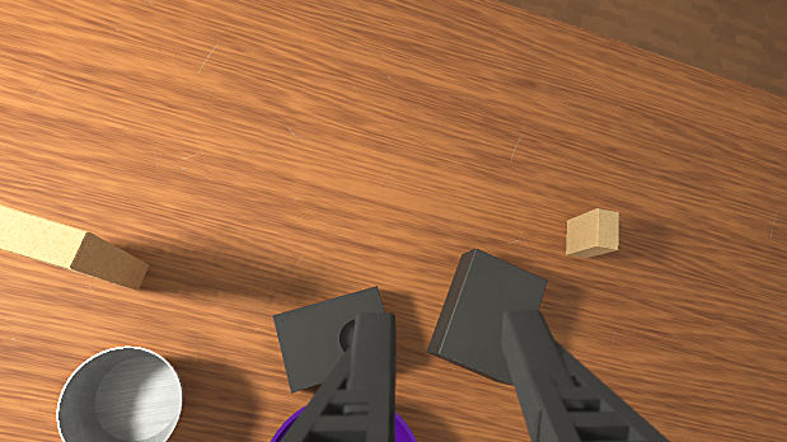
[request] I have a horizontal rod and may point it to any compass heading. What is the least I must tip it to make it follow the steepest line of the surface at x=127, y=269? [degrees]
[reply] 90
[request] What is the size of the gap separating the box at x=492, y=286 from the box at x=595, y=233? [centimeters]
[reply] 4.5
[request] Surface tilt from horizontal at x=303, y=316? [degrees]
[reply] 0
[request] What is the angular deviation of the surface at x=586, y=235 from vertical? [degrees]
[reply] 0
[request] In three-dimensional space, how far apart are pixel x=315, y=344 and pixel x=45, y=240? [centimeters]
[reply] 18.5
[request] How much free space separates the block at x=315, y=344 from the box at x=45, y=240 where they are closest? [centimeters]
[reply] 9.8
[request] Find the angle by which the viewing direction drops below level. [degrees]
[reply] 74
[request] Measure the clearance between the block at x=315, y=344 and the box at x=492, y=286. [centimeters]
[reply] 2.9
